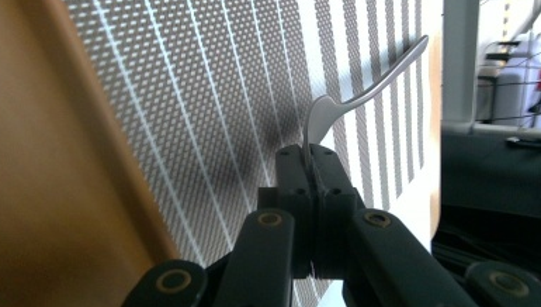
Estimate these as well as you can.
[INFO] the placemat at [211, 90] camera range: 3.9 inches
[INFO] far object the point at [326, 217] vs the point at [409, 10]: The point at [409, 10]
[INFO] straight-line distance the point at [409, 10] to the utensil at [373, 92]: 3.0 inches
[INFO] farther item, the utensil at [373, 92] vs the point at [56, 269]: The utensil at [373, 92]
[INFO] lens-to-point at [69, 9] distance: 2.6 inches
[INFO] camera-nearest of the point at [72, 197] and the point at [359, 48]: The point at [72, 197]
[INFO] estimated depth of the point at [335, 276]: 3.2 inches
